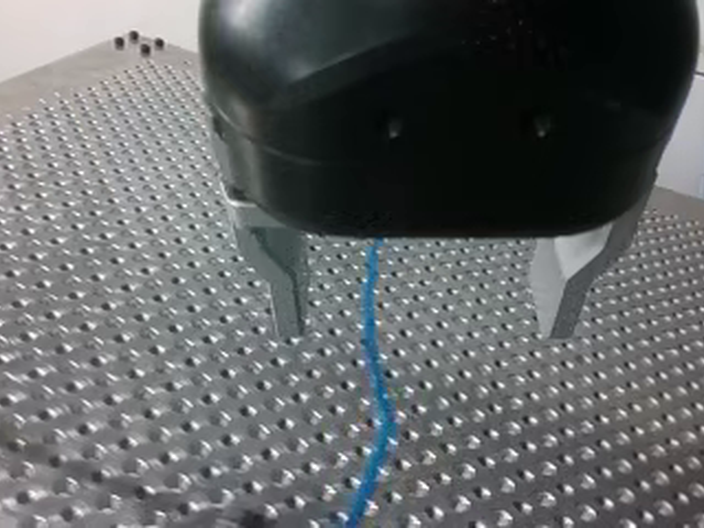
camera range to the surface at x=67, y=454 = 29.3 centimetres.
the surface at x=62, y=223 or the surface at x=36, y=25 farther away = The surface at x=36, y=25.
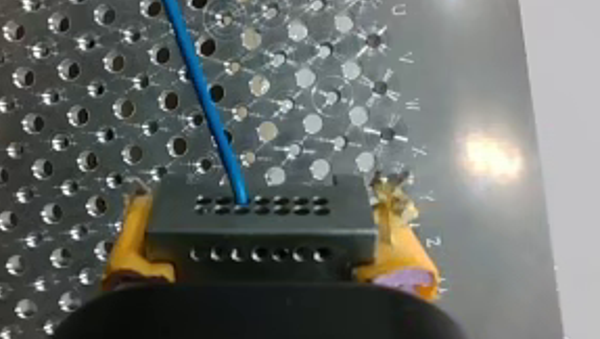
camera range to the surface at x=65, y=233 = 27.2 centimetres.
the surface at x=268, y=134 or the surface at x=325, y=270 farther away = The surface at x=268, y=134.
